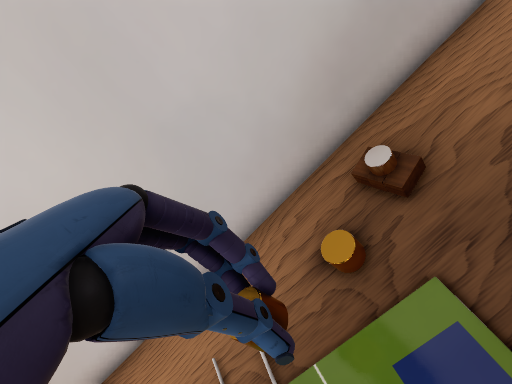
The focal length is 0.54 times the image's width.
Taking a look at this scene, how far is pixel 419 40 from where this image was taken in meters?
0.310

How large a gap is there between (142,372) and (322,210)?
301mm

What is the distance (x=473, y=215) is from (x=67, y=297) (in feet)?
0.847

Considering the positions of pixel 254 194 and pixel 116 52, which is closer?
pixel 116 52

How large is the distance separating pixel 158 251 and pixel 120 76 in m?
0.182

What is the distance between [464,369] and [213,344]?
0.748 ft

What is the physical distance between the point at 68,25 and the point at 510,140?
0.339 m

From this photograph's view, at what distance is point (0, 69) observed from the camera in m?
0.193

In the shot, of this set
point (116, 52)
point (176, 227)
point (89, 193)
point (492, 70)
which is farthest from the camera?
point (492, 70)

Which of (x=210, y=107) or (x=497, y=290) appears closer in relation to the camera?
(x=497, y=290)

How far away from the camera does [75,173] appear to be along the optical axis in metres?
0.246

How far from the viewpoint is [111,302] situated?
78mm

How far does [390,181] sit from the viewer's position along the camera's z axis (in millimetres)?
255

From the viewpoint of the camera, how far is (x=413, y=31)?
0.990ft

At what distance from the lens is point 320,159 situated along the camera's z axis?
345 millimetres

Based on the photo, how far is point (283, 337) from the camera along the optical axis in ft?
0.513

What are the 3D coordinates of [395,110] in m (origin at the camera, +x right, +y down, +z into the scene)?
(0.153, -0.089, 0.314)

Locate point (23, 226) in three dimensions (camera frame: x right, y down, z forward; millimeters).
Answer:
(-64, 9, 79)

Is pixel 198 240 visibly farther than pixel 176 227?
Yes

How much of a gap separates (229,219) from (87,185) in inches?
5.91

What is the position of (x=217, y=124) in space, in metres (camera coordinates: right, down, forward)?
(-0.037, -0.064, 0.272)

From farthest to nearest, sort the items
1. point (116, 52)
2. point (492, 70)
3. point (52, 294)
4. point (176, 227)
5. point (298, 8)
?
point (492, 70) > point (298, 8) > point (116, 52) > point (176, 227) > point (52, 294)

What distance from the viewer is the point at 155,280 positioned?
0.087 m
